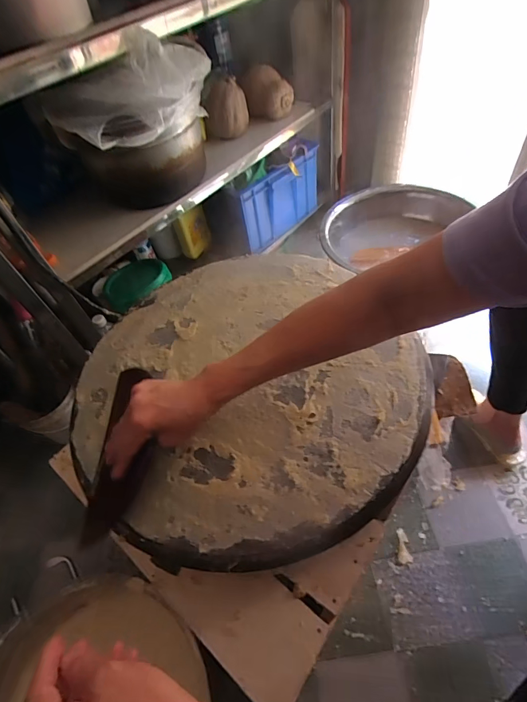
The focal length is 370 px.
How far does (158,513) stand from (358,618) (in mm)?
506

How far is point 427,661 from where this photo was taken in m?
0.63

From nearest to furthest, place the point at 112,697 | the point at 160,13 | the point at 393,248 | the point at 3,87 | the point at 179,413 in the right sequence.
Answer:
the point at 112,697, the point at 179,413, the point at 3,87, the point at 160,13, the point at 393,248

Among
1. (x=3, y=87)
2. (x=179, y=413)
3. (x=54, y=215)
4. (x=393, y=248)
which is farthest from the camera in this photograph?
(x=54, y=215)

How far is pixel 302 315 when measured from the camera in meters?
0.40

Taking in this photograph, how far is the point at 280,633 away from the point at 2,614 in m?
0.59

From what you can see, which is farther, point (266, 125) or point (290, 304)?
point (266, 125)

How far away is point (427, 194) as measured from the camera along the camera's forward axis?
0.85 m

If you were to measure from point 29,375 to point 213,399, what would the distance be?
2.318 feet

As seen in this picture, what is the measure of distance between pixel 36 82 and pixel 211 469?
637 mm

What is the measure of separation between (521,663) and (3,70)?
4.000 feet

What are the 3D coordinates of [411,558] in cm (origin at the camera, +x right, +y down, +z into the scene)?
(29.2, 40.9, 72.7)

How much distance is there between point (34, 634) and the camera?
2.035 feet

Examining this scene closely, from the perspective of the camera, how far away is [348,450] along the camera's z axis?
0.42 metres

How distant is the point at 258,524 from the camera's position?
390mm

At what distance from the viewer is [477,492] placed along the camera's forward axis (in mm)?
783

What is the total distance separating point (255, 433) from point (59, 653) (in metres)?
0.26

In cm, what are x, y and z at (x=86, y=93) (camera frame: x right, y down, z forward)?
(-30.5, -44.3, 63.6)

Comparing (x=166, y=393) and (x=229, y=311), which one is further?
(x=229, y=311)

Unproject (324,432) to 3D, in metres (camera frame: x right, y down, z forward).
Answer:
(0.073, 0.096, 0.439)

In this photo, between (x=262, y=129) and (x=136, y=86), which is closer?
(x=136, y=86)

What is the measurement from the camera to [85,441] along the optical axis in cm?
48.3

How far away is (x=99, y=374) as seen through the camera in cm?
55.2
